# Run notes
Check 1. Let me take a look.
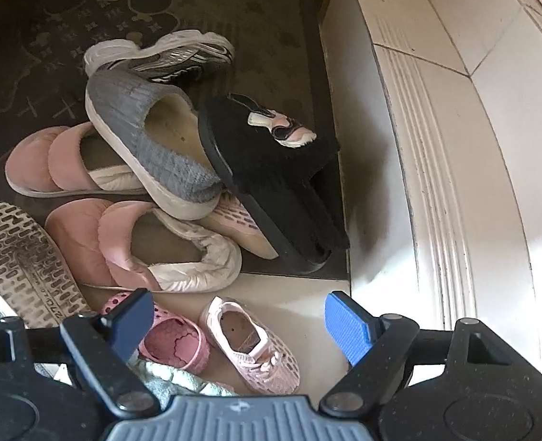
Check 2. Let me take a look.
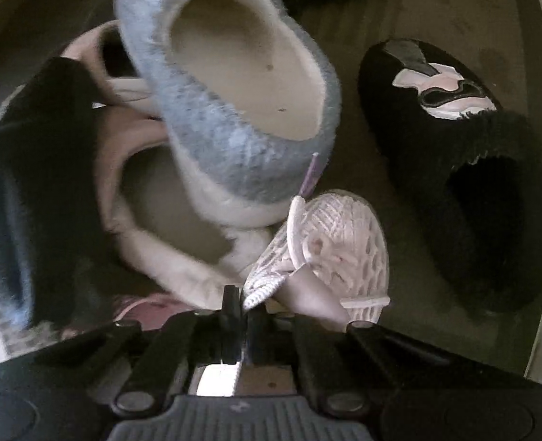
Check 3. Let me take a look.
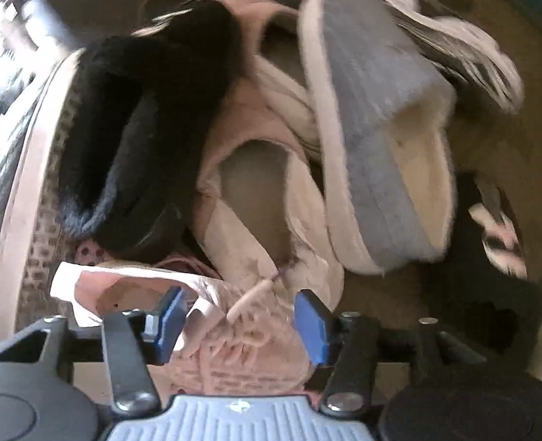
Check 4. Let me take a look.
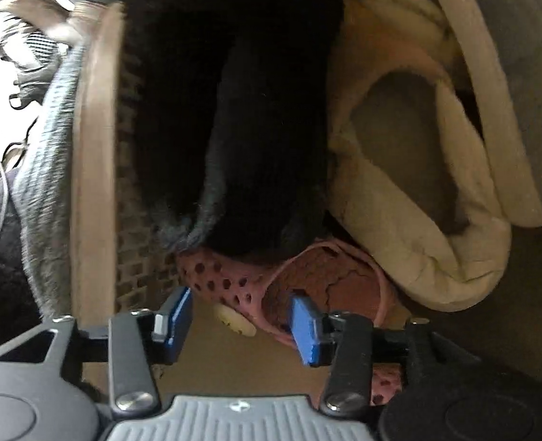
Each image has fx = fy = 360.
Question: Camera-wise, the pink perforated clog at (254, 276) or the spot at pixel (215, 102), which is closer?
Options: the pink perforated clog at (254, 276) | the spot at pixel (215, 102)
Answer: the spot at pixel (215, 102)

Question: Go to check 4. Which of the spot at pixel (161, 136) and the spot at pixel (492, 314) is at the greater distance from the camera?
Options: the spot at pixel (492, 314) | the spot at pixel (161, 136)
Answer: the spot at pixel (492, 314)

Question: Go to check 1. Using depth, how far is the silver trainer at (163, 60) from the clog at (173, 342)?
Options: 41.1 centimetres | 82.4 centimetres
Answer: 41.1 centimetres

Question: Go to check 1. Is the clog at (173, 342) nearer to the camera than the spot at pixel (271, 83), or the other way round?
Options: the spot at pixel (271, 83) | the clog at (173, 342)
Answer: the clog at (173, 342)

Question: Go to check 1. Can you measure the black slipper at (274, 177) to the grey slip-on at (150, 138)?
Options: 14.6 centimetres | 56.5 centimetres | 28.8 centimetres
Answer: 14.6 centimetres

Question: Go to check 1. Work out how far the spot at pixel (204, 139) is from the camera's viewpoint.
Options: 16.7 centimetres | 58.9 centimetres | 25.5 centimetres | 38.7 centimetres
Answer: 38.7 centimetres

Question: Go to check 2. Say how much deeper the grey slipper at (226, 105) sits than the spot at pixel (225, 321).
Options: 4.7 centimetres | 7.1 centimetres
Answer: 7.1 centimetres

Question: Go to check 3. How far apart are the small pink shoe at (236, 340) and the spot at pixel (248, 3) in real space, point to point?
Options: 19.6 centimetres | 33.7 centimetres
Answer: 33.7 centimetres

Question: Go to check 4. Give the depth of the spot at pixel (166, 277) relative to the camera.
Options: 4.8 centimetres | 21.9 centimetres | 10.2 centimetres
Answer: 21.9 centimetres

